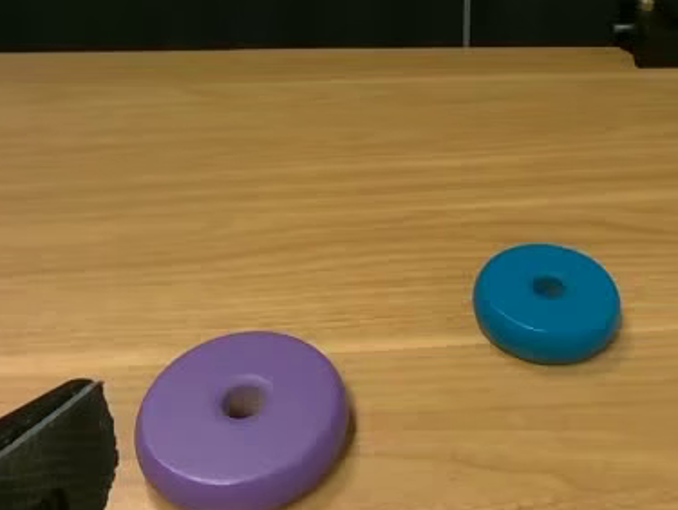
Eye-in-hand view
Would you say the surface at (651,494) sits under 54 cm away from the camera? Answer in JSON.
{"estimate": true}

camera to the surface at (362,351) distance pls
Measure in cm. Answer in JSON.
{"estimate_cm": 31.9}

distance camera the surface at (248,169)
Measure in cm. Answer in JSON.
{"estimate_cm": 44.4}

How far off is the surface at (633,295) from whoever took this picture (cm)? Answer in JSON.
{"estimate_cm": 33.6}

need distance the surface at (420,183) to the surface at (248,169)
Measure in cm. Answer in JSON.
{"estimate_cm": 10.6}

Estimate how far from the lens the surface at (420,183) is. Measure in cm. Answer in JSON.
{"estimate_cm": 42.4}

